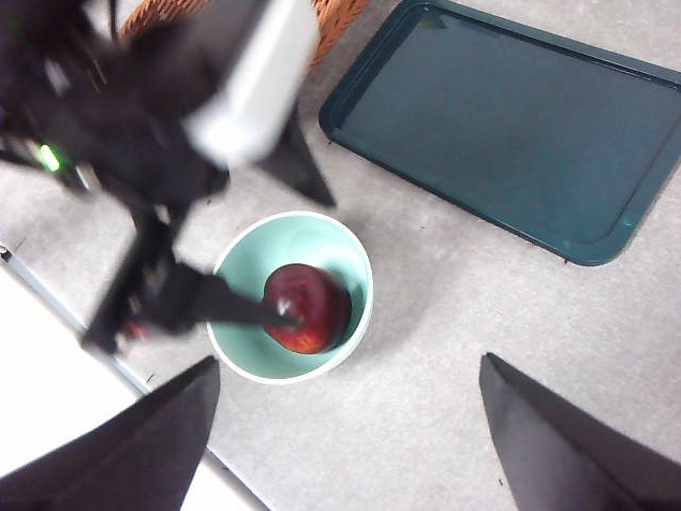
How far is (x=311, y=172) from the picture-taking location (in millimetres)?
249

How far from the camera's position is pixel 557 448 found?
0.277 feet

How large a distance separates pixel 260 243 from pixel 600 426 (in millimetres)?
297

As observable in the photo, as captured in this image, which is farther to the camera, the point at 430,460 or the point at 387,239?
the point at 387,239

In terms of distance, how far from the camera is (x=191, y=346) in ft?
1.296

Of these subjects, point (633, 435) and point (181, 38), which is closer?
point (181, 38)

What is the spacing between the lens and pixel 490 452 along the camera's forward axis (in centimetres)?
30.5

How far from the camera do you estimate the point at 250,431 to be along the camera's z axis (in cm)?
35.6

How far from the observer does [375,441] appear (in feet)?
1.075

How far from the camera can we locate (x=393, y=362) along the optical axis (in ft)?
1.124

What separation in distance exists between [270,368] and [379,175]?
7.08 inches

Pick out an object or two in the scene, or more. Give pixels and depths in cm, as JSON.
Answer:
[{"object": "dark flat tray", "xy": [513, 117], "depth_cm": 37.7}, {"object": "plum", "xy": [310, 309], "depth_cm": 31.3}, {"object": "bowl", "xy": [250, 368], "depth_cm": 30.5}]

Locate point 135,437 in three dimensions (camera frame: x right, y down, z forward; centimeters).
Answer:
(-3.5, 3.1, 8.4)

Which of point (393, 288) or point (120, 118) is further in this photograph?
point (393, 288)

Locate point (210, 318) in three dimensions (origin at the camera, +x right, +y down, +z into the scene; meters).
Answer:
(-0.071, 0.035, 0.268)

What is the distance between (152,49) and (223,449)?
0.283 metres

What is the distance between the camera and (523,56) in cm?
39.3

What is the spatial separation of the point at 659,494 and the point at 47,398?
46.8 centimetres
